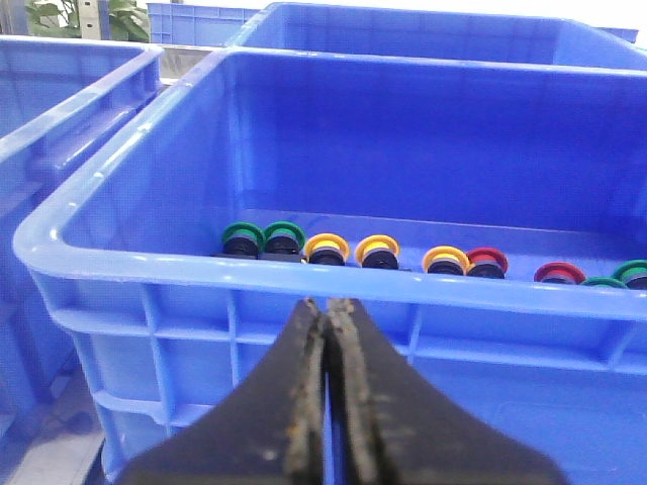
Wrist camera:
The z-distance from the camera to point <643, 448> is 8.4 inches.
From the lens, point <395, 88> is about 16.9 inches away.
Between point <6, 349> and point <488, 120>, the nearer to the camera turns out to be point <6, 349>.
Seen from the camera, point <96, 79> lies at a depth of 16.8 inches.
The estimated depth of point <277, 123> from the camera is 17.7 inches.
The straight-line distance between point <277, 123> and point <395, 88> is 4.3 inches.
